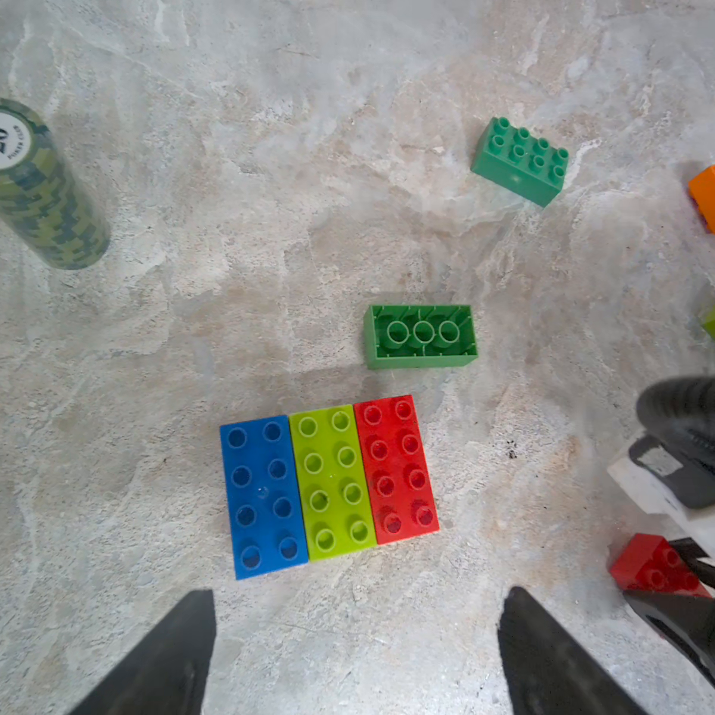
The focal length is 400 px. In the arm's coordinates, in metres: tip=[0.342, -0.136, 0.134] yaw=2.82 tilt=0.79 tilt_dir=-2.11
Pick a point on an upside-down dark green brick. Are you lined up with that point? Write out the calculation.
Upside-down dark green brick: at (420, 335)
Spot straight below the gripper: (316, 556)
Error right in the image ≈ 0.061 m
Error up in the image ≈ 0.109 m
Image right, in the arm's axes = (cos(yaw), sin(yaw)) = (cos(2.82), sin(2.82)) = (-0.949, 0.316)
Image up, in the arm's axes = (-sin(yaw), cos(yaw)) = (-0.316, -0.949)
Move = error right × image right + error up × image up = 0.061 × (-0.949, 0.316) + 0.109 × (-0.316, -0.949) = (-0.092, -0.084) m
Target = tip + move = (0.342, -0.136) + (-0.092, -0.084) = (0.250, -0.220) m
Distance to move = √((-0.092)² + (-0.084)²) = 0.125 m
Lined up (within 0.02 m)? 0.125 ≥ 0.02, so no
